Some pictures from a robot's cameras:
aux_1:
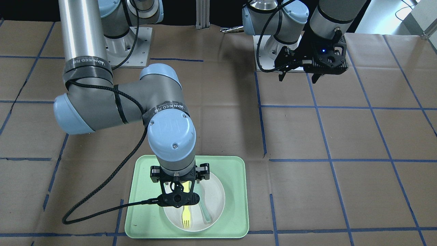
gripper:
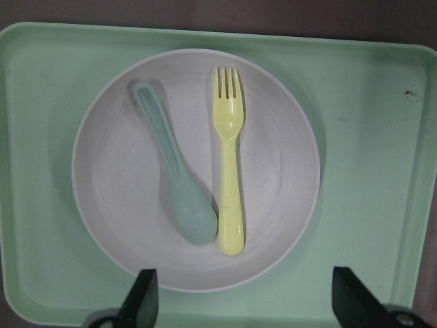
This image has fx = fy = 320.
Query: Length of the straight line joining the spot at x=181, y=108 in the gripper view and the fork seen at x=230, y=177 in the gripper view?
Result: About 7.2 cm.
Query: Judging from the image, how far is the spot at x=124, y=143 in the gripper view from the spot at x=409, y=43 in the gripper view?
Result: About 25.3 cm.
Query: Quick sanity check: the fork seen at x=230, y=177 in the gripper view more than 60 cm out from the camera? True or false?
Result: False.
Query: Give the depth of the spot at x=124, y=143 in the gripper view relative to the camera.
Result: About 26.9 cm.
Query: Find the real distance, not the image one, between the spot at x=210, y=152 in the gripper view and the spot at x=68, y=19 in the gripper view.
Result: About 15.7 cm.
